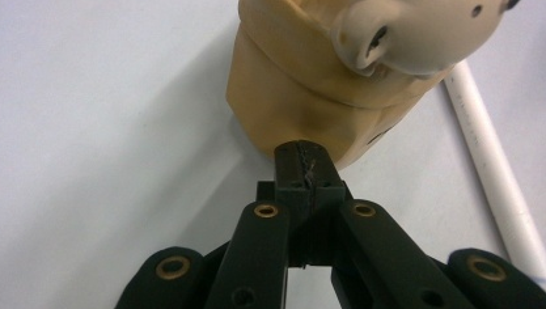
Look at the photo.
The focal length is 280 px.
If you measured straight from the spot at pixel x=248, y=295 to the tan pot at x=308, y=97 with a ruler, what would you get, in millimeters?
57

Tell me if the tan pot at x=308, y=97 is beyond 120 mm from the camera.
no

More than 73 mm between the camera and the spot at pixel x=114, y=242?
yes

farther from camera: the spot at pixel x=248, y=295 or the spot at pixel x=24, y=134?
spot at pixel x=24, y=134

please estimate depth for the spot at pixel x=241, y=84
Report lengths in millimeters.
101

